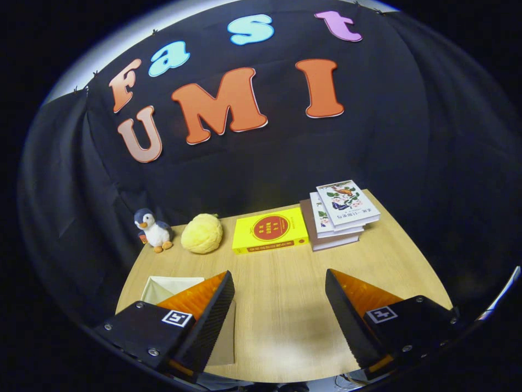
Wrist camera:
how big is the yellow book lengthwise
Estimated 260mm.
